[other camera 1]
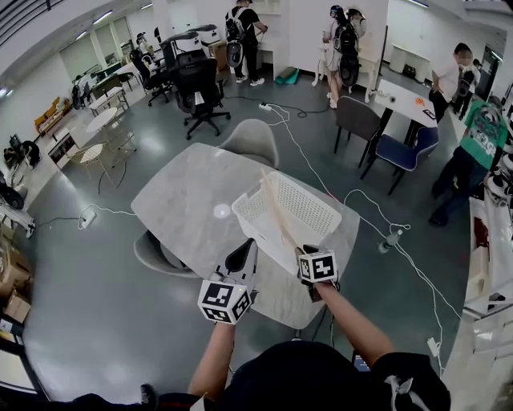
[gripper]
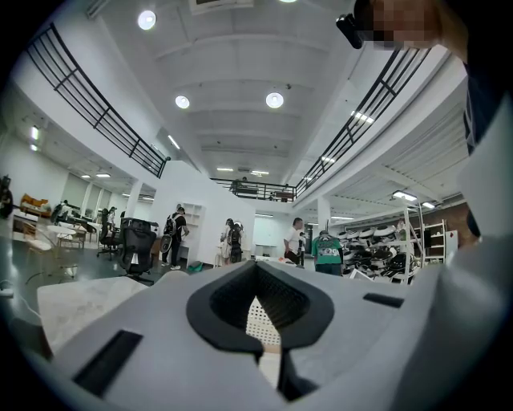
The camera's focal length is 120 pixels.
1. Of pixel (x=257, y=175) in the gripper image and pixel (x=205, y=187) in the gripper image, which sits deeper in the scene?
Of the two, pixel (x=257, y=175) in the gripper image and pixel (x=205, y=187) in the gripper image, the farther is pixel (x=257, y=175) in the gripper image.
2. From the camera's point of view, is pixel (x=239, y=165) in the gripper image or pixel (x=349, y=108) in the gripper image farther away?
Of pixel (x=349, y=108) in the gripper image and pixel (x=239, y=165) in the gripper image, the one with the larger depth is pixel (x=239, y=165) in the gripper image.
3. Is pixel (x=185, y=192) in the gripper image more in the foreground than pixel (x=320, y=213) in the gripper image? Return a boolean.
False
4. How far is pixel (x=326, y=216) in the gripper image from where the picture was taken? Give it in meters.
The image puts pixel (x=326, y=216) in the gripper image at a depth of 2.89 m.
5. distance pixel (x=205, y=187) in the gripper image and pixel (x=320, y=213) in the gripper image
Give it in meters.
Pixel (x=205, y=187) in the gripper image and pixel (x=320, y=213) in the gripper image sit about 3.62 m from each other.
